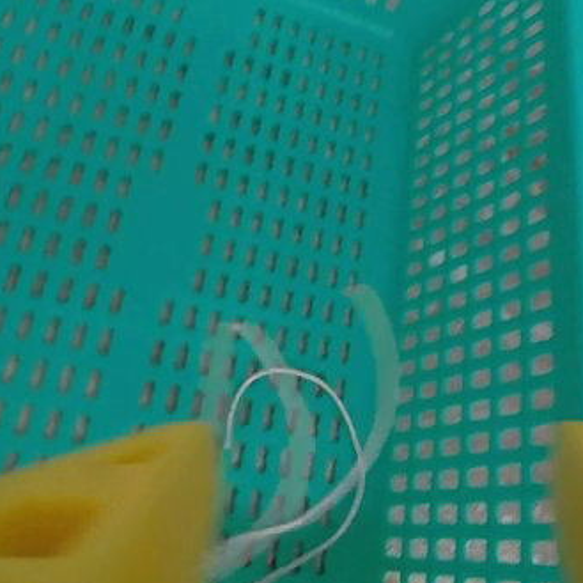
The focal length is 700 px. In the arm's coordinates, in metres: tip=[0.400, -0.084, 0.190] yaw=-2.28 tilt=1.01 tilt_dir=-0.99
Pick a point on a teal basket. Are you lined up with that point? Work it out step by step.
Teal basket: pixel (185, 55)
Going straight down, the gripper lands at: (179, 530)
Error right in the image ≈ -0.025 m
Error up in the image ≈ 0.189 m
Image right, in the arm's axes = (cos(yaw), sin(yaw)) = (cos(-2.28), sin(-2.28)) = (-0.651, -0.759)
Image up, in the arm's axes = (-sin(yaw), cos(yaw)) = (0.759, -0.651)
Move = error right * image right + error up * image up = -0.025 * (-0.651, -0.759) + 0.189 * (0.759, -0.651) = (0.160, -0.104) m
Target = tip + move = (0.400, -0.084) + (0.160, -0.104) = (0.560, -0.188) m
Distance to move = sqrt(0.160^2 + (-0.104)^2) = 0.191 m
Lined up (within 0.02 m)? 0.191 >= 0.02, so no
